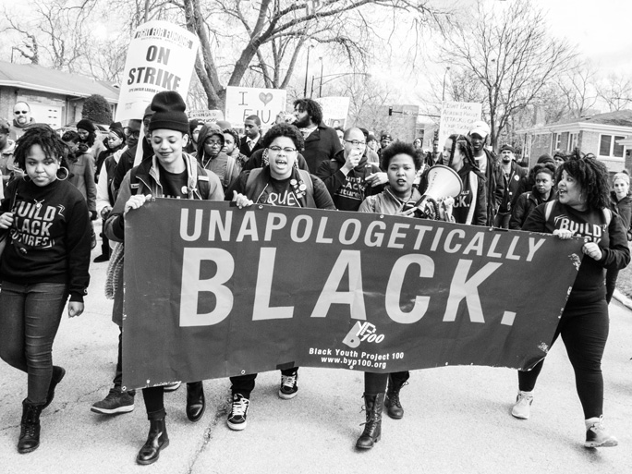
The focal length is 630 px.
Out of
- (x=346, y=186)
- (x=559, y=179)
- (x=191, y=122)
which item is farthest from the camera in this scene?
(x=191, y=122)

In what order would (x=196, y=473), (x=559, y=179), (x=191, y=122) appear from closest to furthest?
(x=196, y=473), (x=559, y=179), (x=191, y=122)

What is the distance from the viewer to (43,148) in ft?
11.9

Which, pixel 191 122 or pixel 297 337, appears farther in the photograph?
pixel 191 122

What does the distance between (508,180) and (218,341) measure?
645 cm

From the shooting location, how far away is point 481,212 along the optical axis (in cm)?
576

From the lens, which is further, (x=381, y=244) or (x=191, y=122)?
(x=191, y=122)

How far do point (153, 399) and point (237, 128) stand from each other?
32.2 ft

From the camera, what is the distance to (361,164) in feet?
18.5

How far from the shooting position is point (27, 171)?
144 inches

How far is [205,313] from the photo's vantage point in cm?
367

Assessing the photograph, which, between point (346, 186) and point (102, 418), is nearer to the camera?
point (102, 418)

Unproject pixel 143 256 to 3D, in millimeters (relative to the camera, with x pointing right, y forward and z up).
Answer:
(-938, 3489, -106)

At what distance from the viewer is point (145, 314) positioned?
352cm

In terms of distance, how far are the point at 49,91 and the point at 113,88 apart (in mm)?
11090

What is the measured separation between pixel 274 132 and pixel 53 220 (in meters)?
1.47

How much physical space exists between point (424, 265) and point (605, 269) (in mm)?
1194

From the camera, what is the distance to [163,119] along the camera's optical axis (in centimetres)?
361

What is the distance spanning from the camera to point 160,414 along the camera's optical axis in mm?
3597

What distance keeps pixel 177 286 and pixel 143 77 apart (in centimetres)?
200

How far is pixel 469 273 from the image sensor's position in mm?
3925

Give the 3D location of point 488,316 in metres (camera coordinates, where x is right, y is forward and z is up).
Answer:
(1.10, 3.99, -0.51)

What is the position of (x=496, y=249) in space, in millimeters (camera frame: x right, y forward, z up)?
(1132, 3899, -81)
